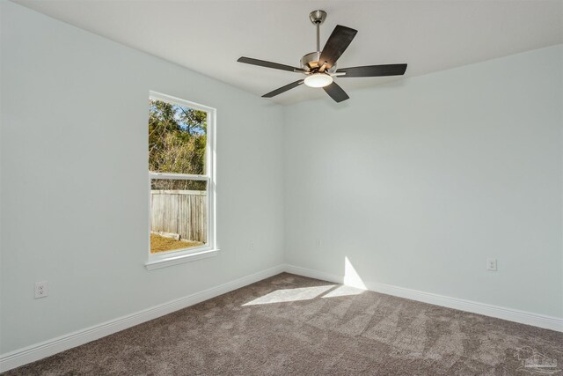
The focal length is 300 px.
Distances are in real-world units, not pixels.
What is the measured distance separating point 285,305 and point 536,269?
2.46 metres

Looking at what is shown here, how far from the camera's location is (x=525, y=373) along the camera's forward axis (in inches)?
82.0

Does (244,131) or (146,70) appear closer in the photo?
(146,70)

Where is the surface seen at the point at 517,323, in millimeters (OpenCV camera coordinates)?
(2248, 1289, 2828)

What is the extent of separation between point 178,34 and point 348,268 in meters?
3.31

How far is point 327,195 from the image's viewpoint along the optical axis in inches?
165

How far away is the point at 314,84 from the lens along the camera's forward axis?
230cm

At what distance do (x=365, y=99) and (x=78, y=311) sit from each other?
3.77 meters

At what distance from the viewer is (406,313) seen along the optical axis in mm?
3057

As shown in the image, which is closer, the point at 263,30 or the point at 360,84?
the point at 263,30

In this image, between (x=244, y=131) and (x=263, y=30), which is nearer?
(x=263, y=30)

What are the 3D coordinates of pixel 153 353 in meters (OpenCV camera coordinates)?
(-1.00, 1.29, 2.32)

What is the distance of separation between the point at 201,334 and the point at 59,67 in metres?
2.49

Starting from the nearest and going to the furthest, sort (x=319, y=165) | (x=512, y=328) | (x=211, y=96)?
(x=512, y=328)
(x=211, y=96)
(x=319, y=165)

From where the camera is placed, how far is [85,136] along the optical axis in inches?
98.4

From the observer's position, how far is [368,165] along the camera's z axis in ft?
12.6

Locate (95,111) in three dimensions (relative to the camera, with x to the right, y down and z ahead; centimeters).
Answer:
(-160, -66, 255)

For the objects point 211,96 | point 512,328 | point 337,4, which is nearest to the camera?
point 337,4

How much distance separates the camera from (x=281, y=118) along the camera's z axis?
4633 millimetres

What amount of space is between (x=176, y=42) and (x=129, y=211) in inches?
63.1

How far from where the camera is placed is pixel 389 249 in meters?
3.65

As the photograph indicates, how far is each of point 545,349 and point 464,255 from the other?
0.97 metres

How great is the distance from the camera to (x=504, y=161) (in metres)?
2.95
